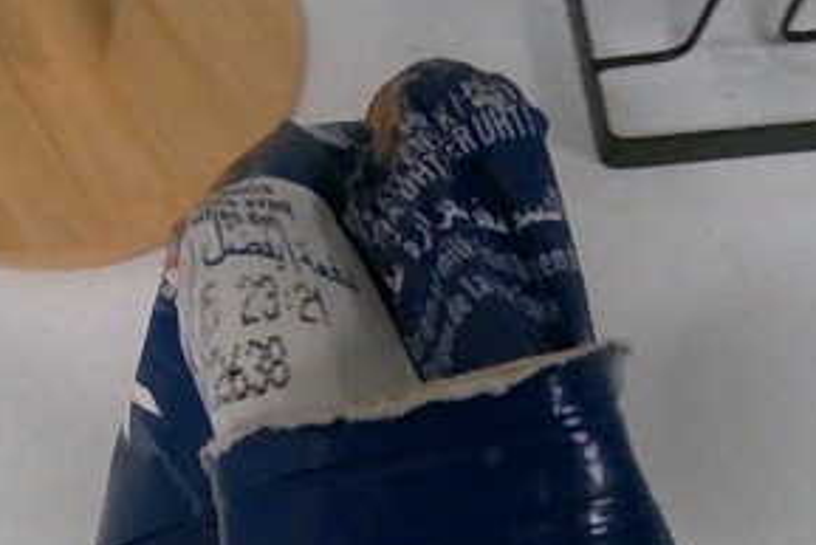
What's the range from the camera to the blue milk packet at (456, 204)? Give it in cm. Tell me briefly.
Roughly 7.2 cm from the viewpoint.
